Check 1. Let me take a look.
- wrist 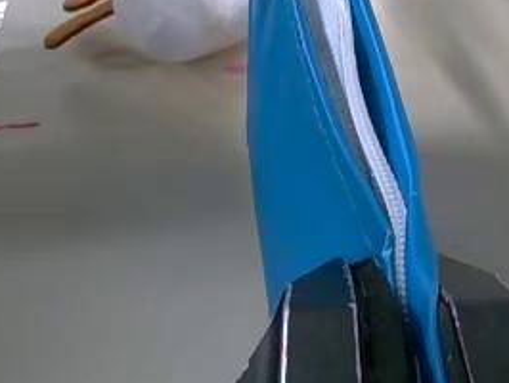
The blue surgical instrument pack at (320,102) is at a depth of 11 cm.
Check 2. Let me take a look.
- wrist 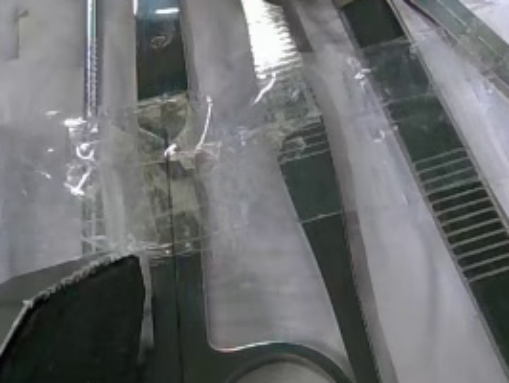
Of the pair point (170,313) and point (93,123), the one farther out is point (93,123).
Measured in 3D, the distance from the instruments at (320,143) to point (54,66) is 5 cm.
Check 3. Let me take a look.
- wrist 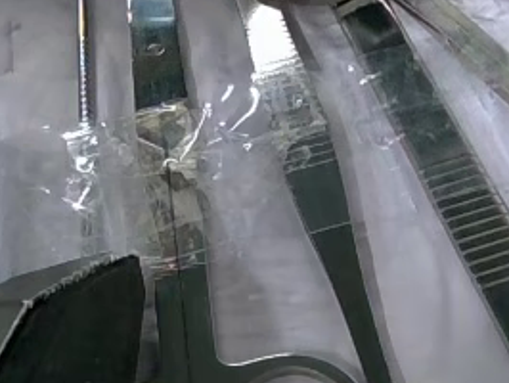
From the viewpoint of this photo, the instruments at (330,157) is 11 cm away.
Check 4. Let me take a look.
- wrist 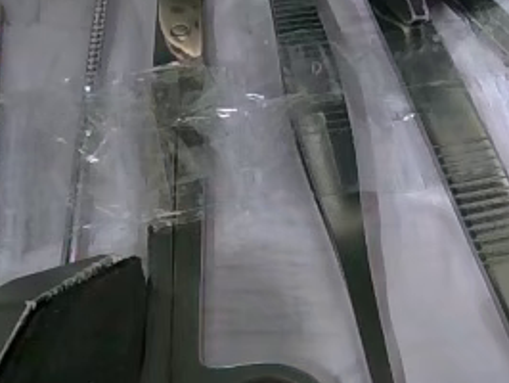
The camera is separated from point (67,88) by 13 cm.
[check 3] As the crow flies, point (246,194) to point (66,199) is 3 cm.
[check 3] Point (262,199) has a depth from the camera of 11 cm.
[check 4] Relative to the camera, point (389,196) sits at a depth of 11 cm.
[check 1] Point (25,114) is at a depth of 27 cm.
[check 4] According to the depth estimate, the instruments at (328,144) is 11 cm from the camera.
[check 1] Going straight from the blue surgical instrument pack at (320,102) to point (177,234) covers 11 cm.
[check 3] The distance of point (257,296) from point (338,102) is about 4 cm.
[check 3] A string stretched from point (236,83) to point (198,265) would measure 3 cm.
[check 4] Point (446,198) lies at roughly 11 cm from the camera.
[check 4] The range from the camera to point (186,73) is 13 cm.
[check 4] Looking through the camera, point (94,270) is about 10 cm away.
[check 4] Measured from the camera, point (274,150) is 11 cm away.
